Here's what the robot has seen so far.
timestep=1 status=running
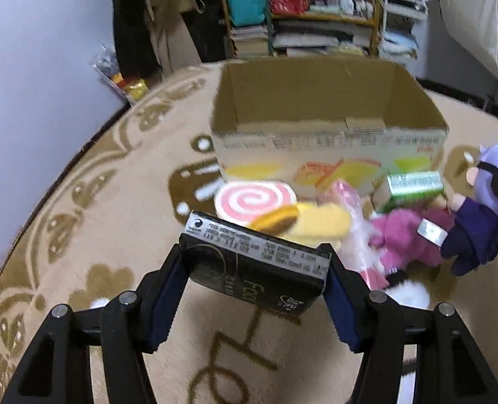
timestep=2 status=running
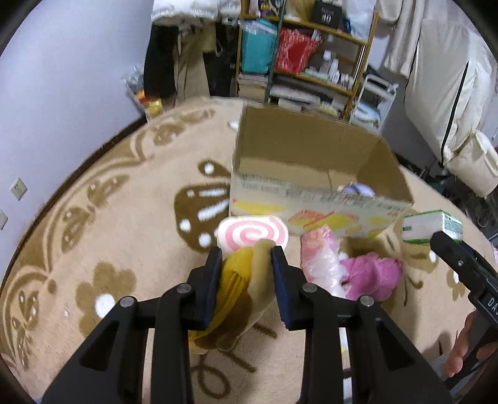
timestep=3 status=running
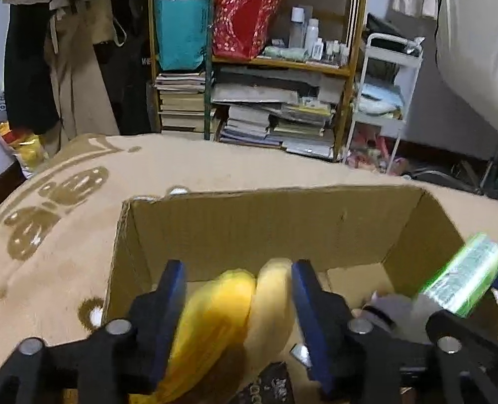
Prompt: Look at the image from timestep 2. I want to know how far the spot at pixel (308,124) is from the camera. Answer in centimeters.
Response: Estimated at 26.8 cm.

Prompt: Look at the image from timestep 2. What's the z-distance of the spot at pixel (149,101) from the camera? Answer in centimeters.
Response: It's about 91.9 cm away.

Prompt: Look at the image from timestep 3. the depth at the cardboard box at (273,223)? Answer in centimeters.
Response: Its depth is about 23.3 cm.

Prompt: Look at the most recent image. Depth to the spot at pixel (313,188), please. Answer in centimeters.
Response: Estimated at 21.9 cm.

